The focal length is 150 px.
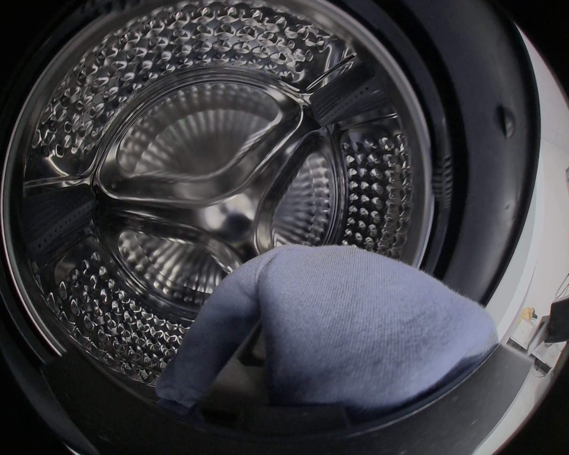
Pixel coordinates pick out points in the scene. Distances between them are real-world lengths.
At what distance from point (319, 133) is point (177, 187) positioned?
274 mm

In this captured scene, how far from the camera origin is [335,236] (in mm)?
357

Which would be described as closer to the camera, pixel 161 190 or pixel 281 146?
pixel 161 190

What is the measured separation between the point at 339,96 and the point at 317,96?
0.044 meters

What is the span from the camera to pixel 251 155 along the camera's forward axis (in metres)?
0.232

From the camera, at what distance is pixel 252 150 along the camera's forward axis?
0.762 feet

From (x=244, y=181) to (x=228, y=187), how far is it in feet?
0.088

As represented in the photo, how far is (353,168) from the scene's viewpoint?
0.903 feet

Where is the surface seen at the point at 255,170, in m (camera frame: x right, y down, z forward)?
(-0.047, -0.091, 0.237)

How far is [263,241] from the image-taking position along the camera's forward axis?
0.896 feet

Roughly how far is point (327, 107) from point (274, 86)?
0.109 m

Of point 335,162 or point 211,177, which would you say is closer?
point 211,177

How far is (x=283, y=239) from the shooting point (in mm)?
309

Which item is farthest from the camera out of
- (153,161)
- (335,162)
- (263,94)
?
(335,162)

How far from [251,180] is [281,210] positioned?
0.267ft

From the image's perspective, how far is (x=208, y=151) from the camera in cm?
20.9

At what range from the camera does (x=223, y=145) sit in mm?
217

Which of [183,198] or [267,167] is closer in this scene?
[183,198]

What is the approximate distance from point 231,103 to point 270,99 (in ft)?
0.227

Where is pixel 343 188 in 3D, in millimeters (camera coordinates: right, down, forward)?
(129, -85, 319)

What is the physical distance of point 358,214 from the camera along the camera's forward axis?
0.290 m

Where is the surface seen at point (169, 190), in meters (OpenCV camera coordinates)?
(-0.178, -0.056, 0.201)

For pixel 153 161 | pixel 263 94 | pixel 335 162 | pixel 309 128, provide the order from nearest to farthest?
pixel 153 161 < pixel 263 94 < pixel 309 128 < pixel 335 162
